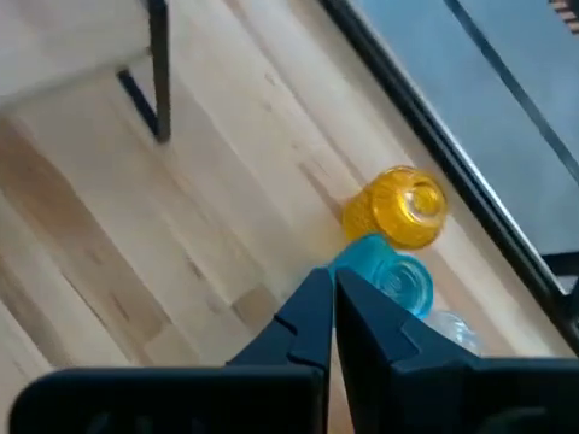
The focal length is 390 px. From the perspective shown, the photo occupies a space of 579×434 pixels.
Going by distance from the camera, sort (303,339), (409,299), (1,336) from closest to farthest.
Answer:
(303,339) < (409,299) < (1,336)

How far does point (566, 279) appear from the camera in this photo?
17.52 inches

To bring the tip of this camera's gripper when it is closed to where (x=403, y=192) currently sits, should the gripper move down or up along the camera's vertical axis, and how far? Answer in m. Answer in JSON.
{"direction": "up", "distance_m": 0.038}

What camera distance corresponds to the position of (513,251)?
0.43 meters

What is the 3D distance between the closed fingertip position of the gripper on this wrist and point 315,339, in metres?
0.04

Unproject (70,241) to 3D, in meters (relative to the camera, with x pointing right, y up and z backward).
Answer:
(-0.178, -0.020, -0.319)

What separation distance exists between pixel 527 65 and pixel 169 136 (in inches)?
76.83

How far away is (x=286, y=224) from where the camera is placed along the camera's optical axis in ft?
1.23

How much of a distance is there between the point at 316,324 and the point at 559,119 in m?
2.13

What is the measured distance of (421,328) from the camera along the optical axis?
0.07 meters

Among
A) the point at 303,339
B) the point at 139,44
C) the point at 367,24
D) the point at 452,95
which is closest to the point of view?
the point at 303,339

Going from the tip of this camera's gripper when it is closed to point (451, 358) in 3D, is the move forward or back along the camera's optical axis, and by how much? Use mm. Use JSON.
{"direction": "back", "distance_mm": 50}

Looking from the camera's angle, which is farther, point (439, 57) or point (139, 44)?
point (439, 57)

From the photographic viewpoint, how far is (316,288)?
89mm

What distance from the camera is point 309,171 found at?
391 mm

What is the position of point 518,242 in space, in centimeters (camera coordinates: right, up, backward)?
(25.6, -2.9, -43.1)

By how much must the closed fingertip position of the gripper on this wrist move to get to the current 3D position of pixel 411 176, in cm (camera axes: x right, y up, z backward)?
(8.7, 5.1, -20.6)

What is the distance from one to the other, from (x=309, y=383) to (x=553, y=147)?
206.9 cm

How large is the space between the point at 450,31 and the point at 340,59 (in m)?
1.52

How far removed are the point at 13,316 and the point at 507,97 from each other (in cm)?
190.3

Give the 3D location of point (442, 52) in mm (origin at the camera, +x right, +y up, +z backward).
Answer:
(641, 691, -1621)

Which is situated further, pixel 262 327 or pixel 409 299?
pixel 262 327

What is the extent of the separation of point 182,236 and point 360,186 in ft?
0.60

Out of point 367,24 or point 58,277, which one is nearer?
point 58,277

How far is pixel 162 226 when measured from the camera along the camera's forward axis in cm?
34.2

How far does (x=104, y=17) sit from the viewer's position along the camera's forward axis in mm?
213

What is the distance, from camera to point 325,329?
0.226 feet
